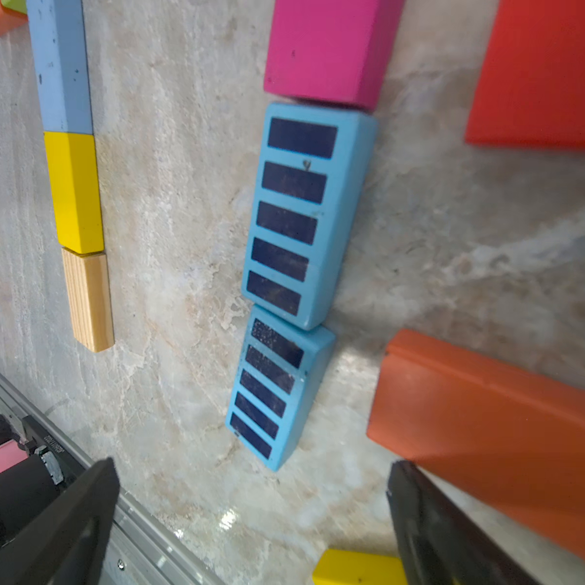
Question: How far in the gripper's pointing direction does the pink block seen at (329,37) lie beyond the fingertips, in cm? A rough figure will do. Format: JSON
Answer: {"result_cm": 3}

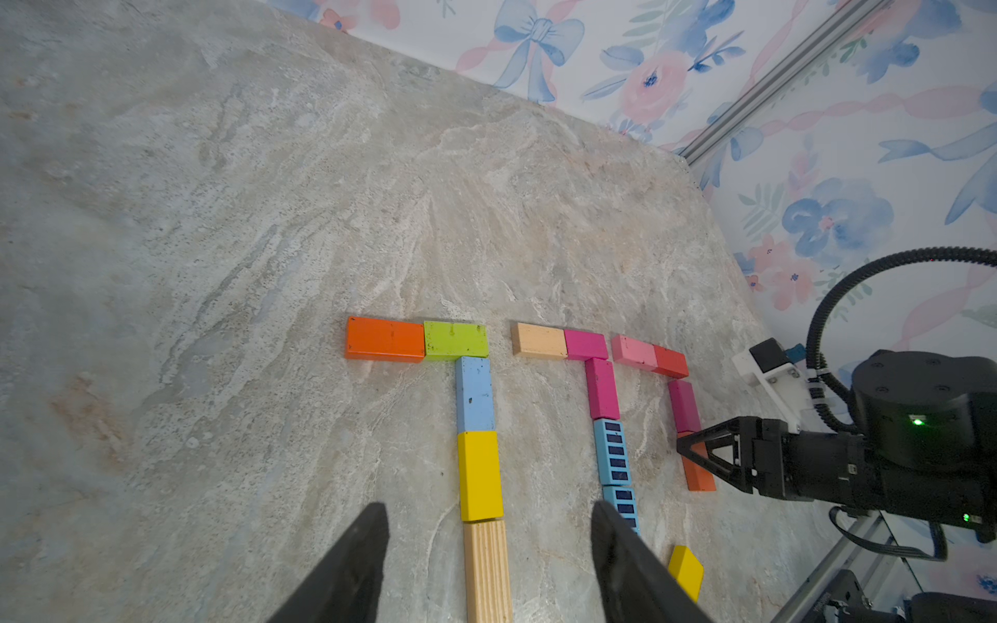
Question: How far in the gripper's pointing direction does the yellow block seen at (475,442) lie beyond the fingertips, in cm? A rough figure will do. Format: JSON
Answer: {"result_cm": 15}

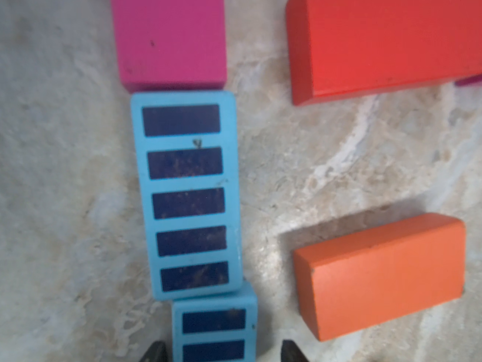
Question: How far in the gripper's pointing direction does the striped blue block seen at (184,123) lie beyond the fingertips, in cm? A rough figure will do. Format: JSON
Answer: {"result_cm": 1}

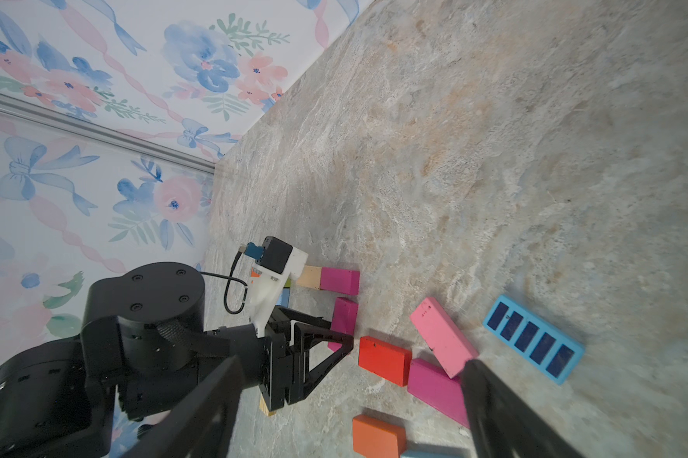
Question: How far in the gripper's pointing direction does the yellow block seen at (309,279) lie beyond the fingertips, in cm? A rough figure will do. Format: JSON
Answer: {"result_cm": 25}

